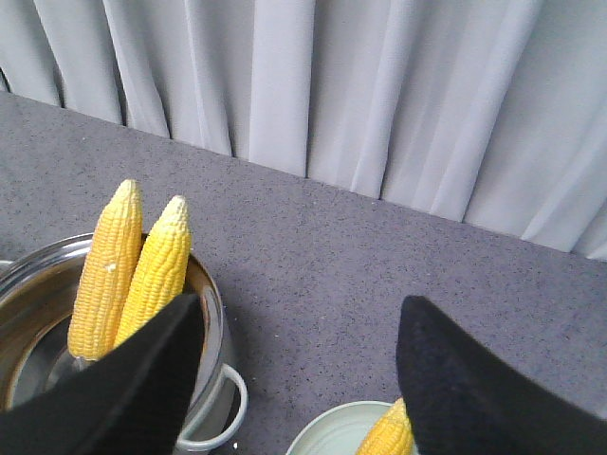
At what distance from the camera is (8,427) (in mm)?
62

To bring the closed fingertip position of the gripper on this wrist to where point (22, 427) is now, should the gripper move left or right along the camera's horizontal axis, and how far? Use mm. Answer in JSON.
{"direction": "left", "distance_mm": 37}

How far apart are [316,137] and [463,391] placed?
2.126ft

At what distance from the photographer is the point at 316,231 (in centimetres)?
68.7

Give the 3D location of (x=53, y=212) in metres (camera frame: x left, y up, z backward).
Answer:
(0.362, 0.000, -0.686)

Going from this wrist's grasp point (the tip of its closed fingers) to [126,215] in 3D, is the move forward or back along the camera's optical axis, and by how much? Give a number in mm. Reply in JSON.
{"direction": "forward", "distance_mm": 324}

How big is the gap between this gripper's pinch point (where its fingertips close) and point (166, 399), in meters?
0.04

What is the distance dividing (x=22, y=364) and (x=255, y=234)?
0.32 metres

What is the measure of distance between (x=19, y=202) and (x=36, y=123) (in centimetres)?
19.5

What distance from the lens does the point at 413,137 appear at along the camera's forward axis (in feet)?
2.17

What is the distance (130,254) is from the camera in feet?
1.48

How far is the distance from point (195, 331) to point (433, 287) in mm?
564

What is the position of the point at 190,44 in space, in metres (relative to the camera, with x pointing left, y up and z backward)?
(0.153, 0.230, -0.639)

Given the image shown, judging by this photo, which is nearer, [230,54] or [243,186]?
[230,54]

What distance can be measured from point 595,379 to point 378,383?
0.25 metres

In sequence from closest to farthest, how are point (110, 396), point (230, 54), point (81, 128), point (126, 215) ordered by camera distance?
1. point (110, 396)
2. point (126, 215)
3. point (230, 54)
4. point (81, 128)

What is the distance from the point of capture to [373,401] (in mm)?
491

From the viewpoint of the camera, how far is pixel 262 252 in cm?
65.4

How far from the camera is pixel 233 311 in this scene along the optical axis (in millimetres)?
588

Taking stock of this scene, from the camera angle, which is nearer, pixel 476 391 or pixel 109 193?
pixel 476 391

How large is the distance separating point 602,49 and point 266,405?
517 mm

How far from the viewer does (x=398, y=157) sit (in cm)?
68.7

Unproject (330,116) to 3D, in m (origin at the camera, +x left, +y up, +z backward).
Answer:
(-0.040, 0.141, -0.679)

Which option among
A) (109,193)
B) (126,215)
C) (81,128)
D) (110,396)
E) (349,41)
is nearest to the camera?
(110,396)

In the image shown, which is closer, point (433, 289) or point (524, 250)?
point (433, 289)

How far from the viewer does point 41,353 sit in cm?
47.8

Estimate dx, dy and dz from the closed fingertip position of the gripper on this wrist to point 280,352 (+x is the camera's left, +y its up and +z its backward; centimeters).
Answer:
(2.7, -13.4, -43.4)
